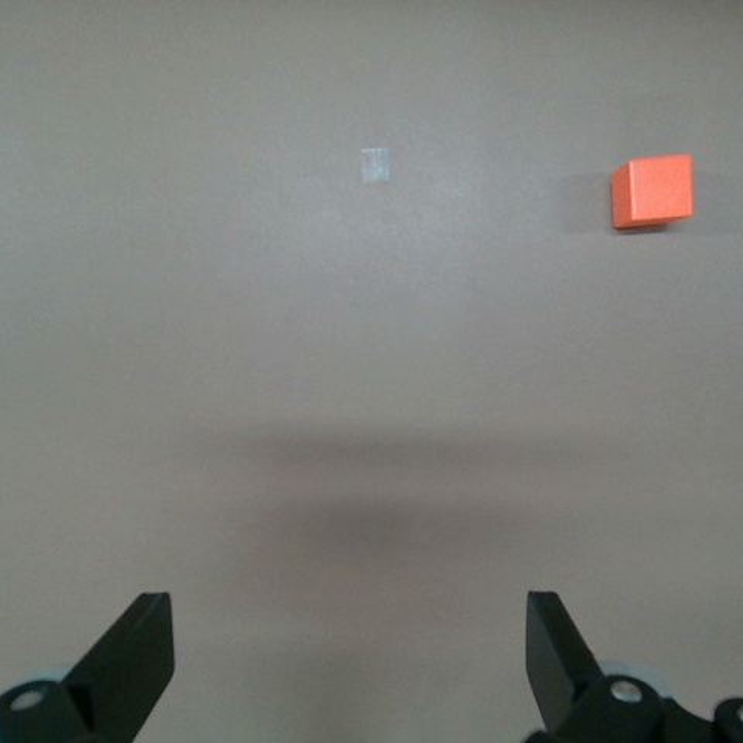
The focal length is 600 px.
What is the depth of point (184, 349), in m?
0.566
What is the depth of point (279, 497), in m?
0.579
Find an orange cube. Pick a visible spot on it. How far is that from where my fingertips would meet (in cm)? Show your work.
Where the fingertips would meet: pixel (351, 605), depth ≈ 16.4 cm
Orange cube: pixel (652, 191), depth ≈ 48.7 cm
Ahead = object depth - fingertip depth = 48.7 - 16.4 = 32.3 cm
Right of the fingertips ≈ 22.5 cm
Down from the fingertips ≈ -21.5 cm
Straight-line distance = sqrt(ahead^2 + right^2 + down^2) = sqrt(32.3^2 + 22.5^2 + (-21.5)^2) = 44.9 cm
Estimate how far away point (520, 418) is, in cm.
55.9
